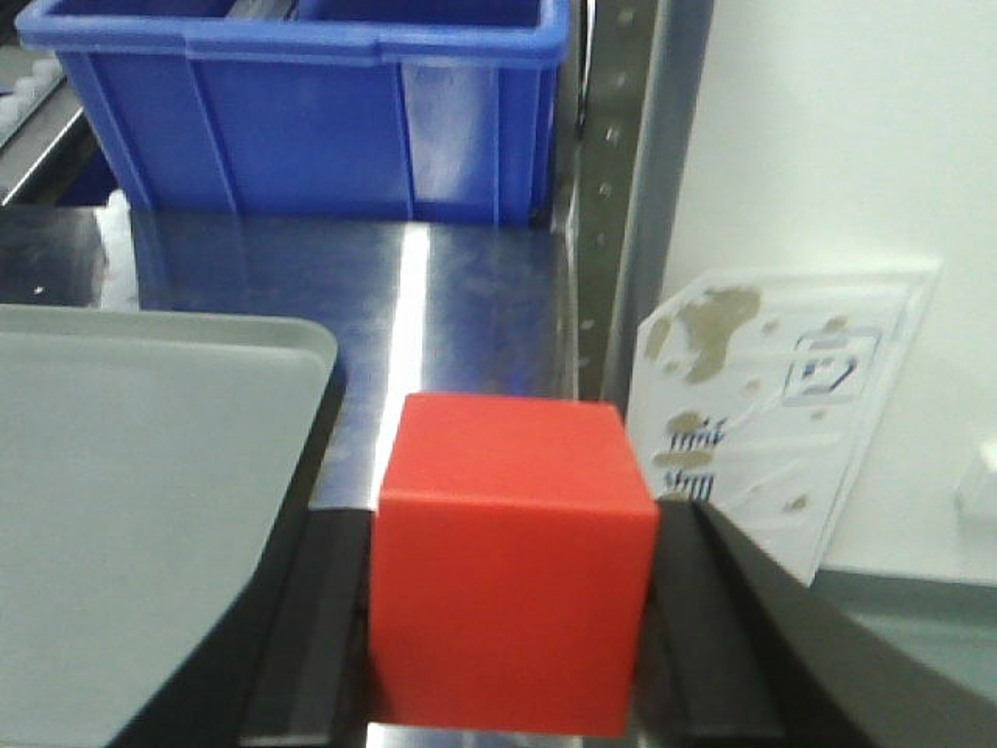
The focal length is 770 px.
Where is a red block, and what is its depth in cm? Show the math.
Location: (517, 521)
Opposite edges: (372, 556), (649, 573)
Span in the image = √((649 − 372)² + (573 − 556)²) = 278 px
True span ≈ 3.3 cm
Depth = focal length × true span ÷ span in the image = 770 × 3.3 ÷ 278 = 9.1 cm
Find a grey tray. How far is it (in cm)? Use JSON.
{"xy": [153, 427], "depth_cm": 40.5}
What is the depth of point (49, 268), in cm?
52.4
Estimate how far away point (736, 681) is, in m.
0.08
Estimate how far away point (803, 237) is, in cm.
80.1
